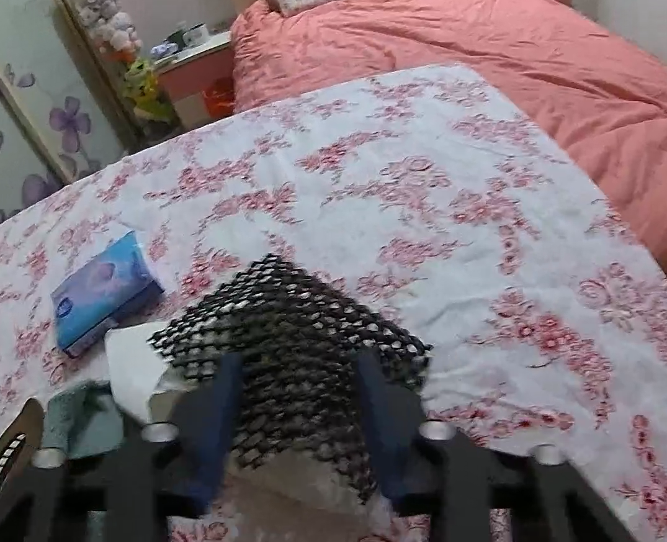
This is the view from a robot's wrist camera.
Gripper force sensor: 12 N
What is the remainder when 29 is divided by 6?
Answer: 5
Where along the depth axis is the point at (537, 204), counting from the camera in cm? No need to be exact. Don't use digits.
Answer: Nineteen centimetres.
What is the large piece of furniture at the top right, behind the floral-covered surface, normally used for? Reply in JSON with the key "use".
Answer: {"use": "sleeping"}
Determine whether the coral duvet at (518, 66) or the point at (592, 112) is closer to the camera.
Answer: The point at (592, 112).
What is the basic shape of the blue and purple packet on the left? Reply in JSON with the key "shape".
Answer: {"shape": "rectangular box"}
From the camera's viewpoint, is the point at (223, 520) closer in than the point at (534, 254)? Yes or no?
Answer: Yes.
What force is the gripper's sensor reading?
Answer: 12 N
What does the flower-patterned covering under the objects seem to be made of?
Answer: Fabric
